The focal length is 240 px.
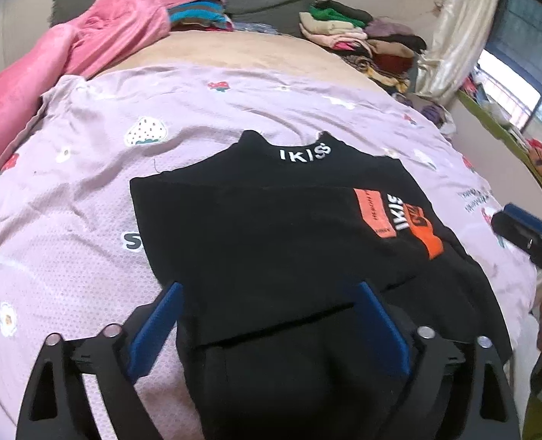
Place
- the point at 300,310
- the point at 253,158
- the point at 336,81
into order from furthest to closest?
1. the point at 336,81
2. the point at 253,158
3. the point at 300,310

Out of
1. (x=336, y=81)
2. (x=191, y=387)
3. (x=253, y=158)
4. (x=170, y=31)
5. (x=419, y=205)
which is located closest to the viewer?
(x=191, y=387)

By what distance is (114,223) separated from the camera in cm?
18.6

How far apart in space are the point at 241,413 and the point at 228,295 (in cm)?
8.7

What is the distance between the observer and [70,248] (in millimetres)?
157

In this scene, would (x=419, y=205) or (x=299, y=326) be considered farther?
(x=419, y=205)

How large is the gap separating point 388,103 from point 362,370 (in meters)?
0.761

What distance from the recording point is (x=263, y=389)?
131mm

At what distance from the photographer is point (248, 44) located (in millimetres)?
891

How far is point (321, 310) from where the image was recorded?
172 mm

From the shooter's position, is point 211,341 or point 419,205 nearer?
point 211,341

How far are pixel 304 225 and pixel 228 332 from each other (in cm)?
12.2

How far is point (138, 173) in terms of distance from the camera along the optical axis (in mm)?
226

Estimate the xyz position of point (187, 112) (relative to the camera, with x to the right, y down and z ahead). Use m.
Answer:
(-0.130, -0.169, 0.324)

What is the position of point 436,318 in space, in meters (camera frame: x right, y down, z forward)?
(0.185, 0.109, 0.197)

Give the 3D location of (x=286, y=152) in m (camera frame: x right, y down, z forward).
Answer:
(0.020, -0.087, 0.296)

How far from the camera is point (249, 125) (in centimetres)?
34.0

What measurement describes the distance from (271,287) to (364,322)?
87mm

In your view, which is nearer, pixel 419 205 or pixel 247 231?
pixel 247 231

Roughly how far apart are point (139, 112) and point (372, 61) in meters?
1.749

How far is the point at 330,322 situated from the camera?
176mm

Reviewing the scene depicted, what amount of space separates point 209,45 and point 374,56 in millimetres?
1263

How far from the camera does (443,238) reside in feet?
0.924
